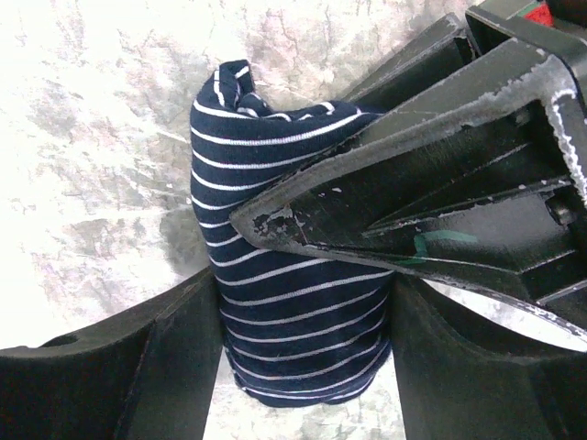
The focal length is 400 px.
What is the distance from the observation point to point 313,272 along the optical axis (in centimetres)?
11.7

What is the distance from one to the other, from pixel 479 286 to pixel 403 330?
2.4cm

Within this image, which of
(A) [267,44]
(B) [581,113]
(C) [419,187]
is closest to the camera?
(B) [581,113]

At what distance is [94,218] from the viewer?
0.135 metres

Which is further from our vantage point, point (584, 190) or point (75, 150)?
point (75, 150)

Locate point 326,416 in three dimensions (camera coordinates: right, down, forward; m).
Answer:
(0.018, 0.106, 0.214)

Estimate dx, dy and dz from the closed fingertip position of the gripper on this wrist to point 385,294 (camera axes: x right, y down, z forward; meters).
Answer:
(0.025, 0.006, -0.024)

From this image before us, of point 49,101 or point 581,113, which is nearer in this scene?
point 581,113

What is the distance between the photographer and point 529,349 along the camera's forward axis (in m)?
0.064

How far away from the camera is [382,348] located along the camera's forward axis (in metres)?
0.133

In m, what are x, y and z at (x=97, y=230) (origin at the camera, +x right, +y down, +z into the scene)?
(-0.065, 0.004, 0.137)

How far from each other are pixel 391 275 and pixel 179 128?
8.1cm

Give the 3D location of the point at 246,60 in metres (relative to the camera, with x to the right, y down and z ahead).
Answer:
(-0.014, -0.047, 0.117)

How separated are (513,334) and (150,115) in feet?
0.371

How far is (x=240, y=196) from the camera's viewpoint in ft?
0.349

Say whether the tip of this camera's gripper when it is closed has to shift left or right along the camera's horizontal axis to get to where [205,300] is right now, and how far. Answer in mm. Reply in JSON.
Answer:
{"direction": "left", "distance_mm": 30}

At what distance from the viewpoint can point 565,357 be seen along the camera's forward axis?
1.56 inches

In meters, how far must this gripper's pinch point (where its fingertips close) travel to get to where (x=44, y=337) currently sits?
0.100

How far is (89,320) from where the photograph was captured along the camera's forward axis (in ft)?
0.504

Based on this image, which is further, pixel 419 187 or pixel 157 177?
pixel 157 177

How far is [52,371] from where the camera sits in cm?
5.3

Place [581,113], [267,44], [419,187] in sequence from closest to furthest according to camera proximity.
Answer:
[581,113] < [419,187] < [267,44]

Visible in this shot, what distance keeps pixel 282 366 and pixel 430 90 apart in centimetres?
9.3

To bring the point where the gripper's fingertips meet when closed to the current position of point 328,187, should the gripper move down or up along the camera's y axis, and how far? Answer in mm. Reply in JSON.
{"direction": "up", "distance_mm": 26}

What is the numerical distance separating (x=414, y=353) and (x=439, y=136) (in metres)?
0.051

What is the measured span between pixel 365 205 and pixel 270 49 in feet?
0.190

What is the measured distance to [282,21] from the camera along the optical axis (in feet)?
0.387
